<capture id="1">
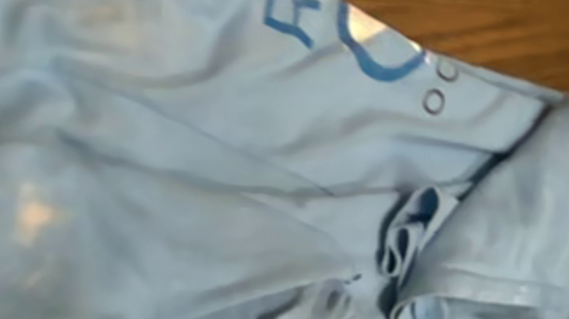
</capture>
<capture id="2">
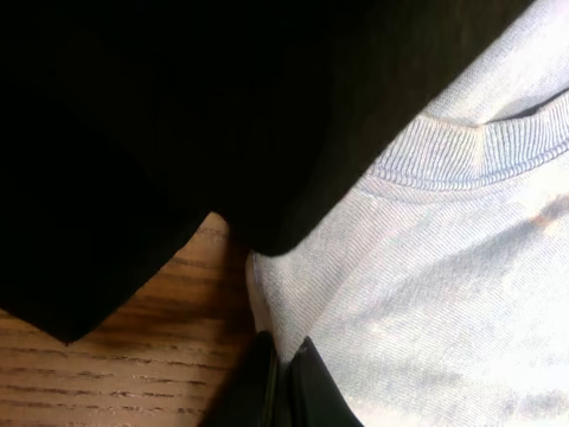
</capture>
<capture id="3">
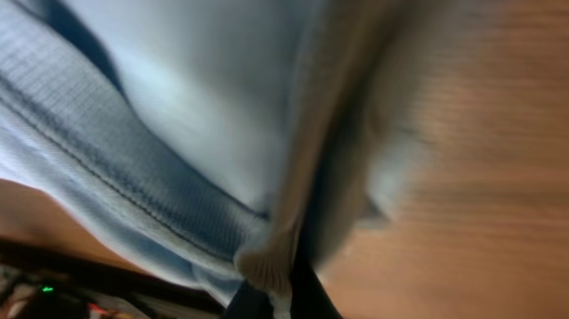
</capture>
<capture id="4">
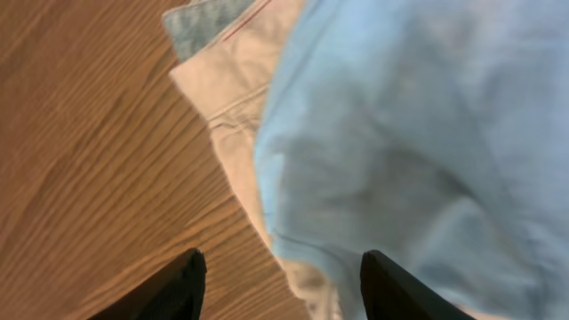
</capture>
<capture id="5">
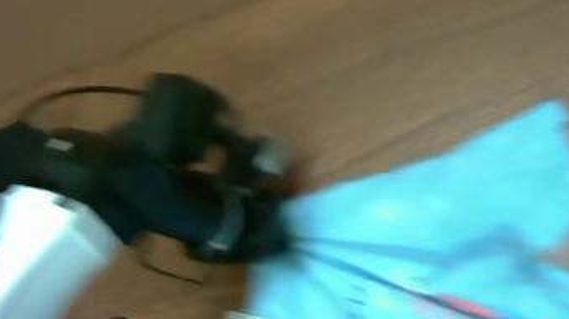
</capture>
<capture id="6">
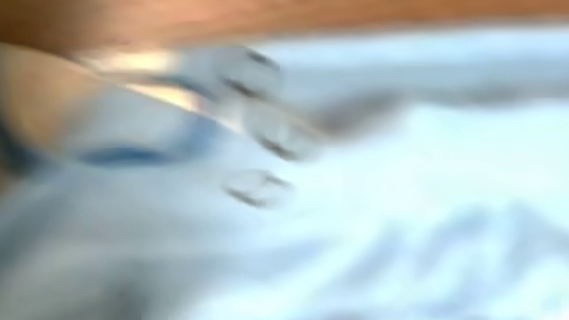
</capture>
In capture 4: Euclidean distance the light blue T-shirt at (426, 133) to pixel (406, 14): 2.7 in
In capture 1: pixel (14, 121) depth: 9.5 in
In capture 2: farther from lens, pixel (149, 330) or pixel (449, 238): pixel (449, 238)
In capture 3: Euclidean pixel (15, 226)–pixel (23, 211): 2.7 in
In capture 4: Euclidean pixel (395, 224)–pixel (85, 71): 10.6 in
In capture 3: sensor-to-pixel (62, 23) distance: 3.9 in
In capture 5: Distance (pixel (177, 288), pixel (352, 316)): 8.5 in
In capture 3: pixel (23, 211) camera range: 10.9 in
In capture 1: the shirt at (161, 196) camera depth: 10.7 in
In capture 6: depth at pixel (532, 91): 7.6 in
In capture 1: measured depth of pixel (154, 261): 10.5 in
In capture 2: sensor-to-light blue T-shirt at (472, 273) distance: 5.0 in
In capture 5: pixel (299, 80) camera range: 26.0 in
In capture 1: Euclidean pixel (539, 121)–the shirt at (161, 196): 9.9 in
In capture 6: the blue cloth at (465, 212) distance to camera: 7.5 in
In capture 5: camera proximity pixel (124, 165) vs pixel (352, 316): pixel (124, 165)
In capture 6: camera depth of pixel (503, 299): 8.3 in
